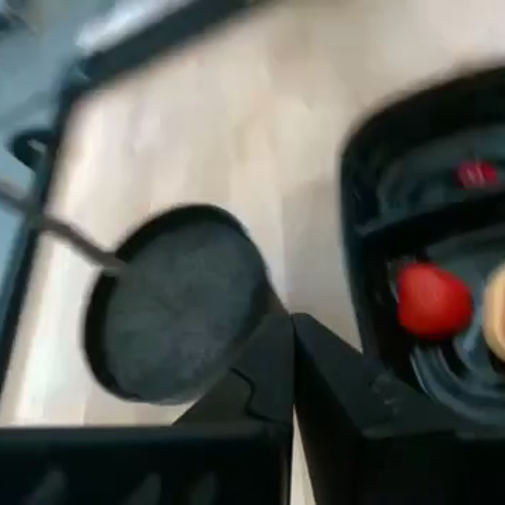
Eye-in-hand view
Query: Estimate how far from the lens the red strawberry at (435, 296) is. In metres, please.
Result: The depth is 0.255 m.
Query: To pick up the red strawberry at (435, 296), how wide is it across (metres)?
Result: Something like 0.039 m.
